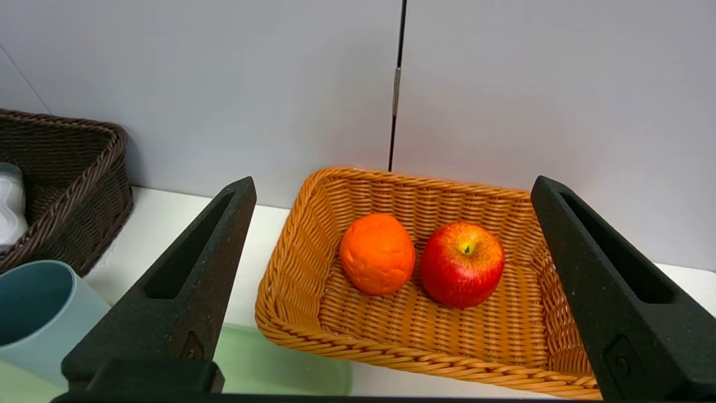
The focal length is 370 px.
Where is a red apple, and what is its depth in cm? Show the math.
Position in the image: (462, 264)
Edge pixels: (445, 306), (478, 225)
Size in the image = sqrt((478 - 445)**2 + (306 - 225)**2) = 87 px
Physical size ~ 8.2 cm
Distance from the camera = focal length * physical size / size in the image = 370 * 8.2 / 87 = 34.9 cm
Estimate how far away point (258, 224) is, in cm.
46.0
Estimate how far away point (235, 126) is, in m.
0.385
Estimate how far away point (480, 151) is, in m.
0.351
